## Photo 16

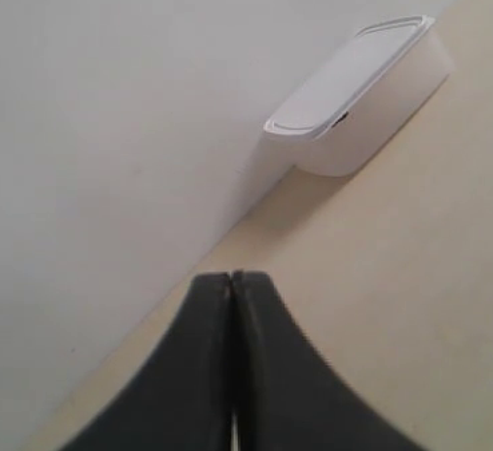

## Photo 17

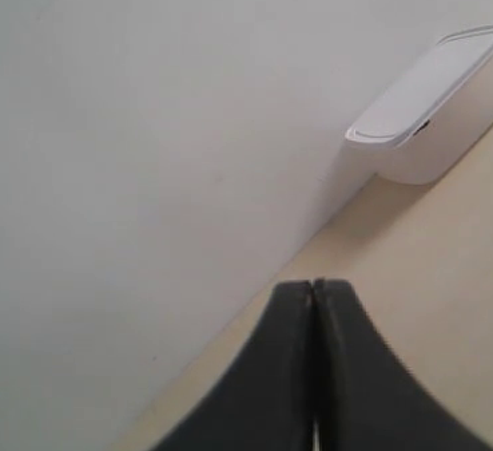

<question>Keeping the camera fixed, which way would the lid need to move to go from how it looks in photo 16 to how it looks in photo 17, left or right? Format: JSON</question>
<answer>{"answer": "right"}</answer>
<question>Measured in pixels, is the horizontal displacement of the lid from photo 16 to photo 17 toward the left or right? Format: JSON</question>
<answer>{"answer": "right"}</answer>
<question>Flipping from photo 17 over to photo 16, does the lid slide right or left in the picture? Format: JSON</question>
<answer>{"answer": "left"}</answer>
